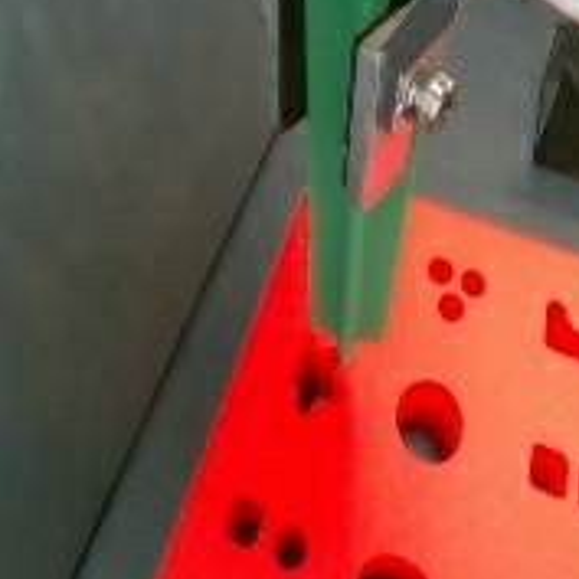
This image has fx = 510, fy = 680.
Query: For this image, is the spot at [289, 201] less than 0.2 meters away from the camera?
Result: No
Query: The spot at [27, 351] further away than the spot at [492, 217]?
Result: No
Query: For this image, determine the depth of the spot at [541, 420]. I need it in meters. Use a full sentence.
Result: From the lens, the spot at [541, 420] is about 0.276 meters away.
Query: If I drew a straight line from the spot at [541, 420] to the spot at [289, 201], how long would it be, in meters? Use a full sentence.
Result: The direct distance between the spot at [541, 420] and the spot at [289, 201] works out to 0.219 meters.
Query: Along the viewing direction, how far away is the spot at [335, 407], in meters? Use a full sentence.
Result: The distance between the lens and the spot at [335, 407] is 0.285 meters.
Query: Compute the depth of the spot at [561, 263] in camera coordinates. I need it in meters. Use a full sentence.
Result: The spot at [561, 263] has a depth from the camera of 0.315 meters.
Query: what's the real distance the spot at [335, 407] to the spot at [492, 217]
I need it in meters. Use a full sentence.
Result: The estimated distance from the spot at [492, 217] to the spot at [335, 407] is 0.195 meters.
